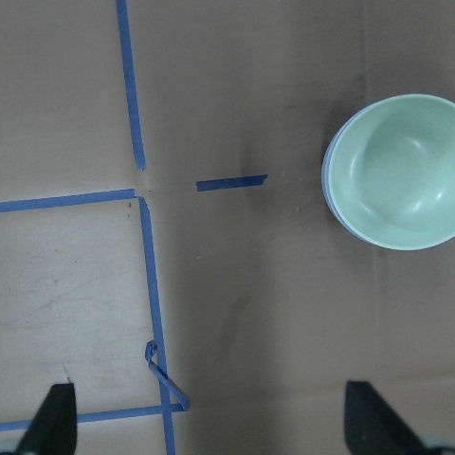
- the green bowl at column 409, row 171 L/R of the fingertips: right
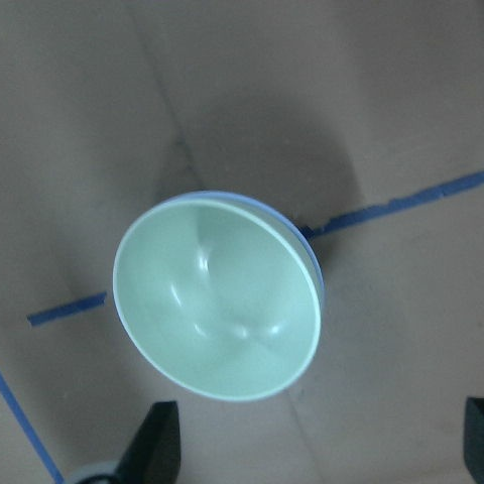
- the green bowl at column 217, row 313 L/R of the fingertips: left
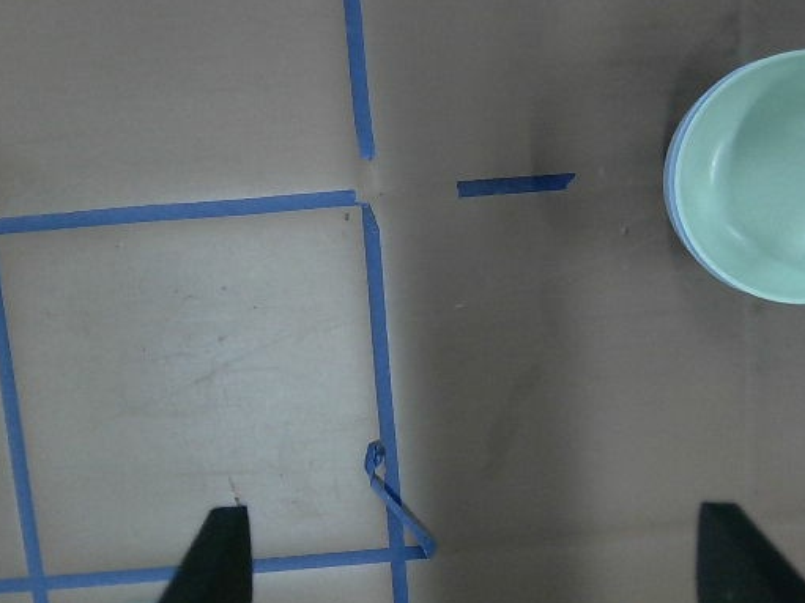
- the green bowl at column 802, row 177 L/R of the fingertips: right
